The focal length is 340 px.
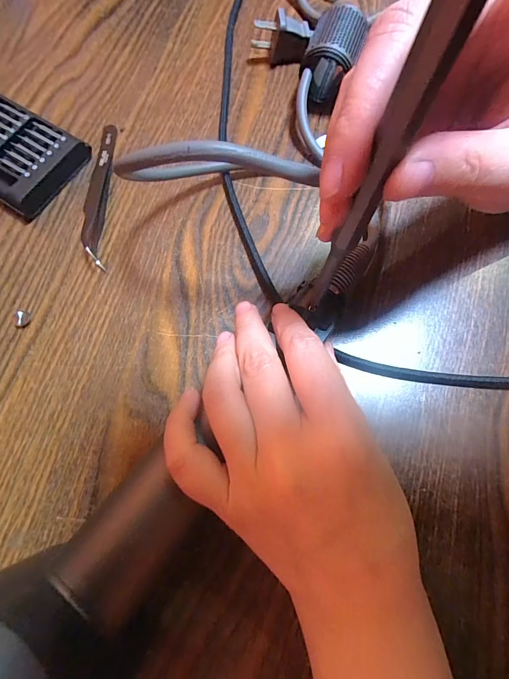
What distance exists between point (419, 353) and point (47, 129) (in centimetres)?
28.5

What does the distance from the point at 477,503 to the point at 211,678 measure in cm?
15.4

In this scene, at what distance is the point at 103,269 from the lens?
0.21 metres

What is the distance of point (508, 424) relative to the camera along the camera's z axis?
0.607 feet

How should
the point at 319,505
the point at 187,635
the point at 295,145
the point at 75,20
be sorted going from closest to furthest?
the point at 319,505
the point at 187,635
the point at 295,145
the point at 75,20

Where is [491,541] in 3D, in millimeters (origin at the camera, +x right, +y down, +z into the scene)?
(119, 101, 169)

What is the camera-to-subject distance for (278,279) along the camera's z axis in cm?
21.2

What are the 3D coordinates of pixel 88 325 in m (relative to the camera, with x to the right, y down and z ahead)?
(-0.101, -0.009, 0.206)

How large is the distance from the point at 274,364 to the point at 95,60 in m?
0.29

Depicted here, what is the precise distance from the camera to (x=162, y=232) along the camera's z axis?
223mm

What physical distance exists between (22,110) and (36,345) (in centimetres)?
17.1

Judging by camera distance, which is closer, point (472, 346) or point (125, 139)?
point (472, 346)

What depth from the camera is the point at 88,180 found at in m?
0.23

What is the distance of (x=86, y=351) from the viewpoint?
0.659ft

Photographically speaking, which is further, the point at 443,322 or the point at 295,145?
the point at 295,145

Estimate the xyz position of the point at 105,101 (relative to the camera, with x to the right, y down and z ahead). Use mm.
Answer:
(-112, -178, 254)

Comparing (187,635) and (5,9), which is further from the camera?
(5,9)

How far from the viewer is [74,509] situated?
17.6 centimetres

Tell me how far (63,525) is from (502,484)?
0.752 feet

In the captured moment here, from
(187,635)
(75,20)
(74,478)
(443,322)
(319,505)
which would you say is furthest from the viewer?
(75,20)

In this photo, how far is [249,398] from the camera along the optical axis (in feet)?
0.42

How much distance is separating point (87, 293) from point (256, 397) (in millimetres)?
144

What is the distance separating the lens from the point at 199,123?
246 millimetres
